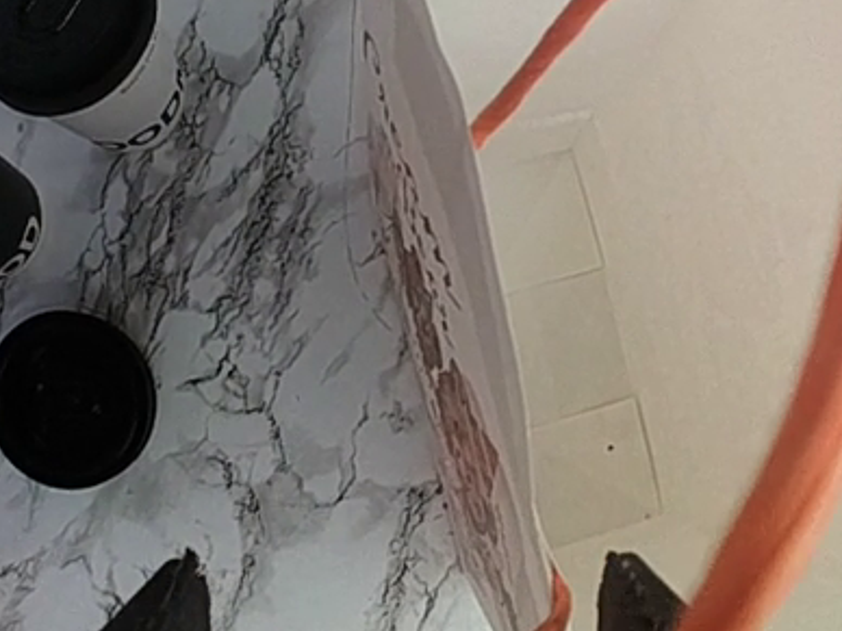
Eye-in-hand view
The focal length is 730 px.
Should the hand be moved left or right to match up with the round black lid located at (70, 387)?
Left.
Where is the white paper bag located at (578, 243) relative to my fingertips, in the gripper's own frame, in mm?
89 millimeters to the right, then 73 millimeters down, then 256 millimeters forward.
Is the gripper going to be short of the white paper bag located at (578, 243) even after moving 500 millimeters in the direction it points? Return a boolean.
False
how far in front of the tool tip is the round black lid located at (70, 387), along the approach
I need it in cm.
Roughly 21.5 centimeters.
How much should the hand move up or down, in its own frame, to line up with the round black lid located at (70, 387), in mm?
137 millimeters down.
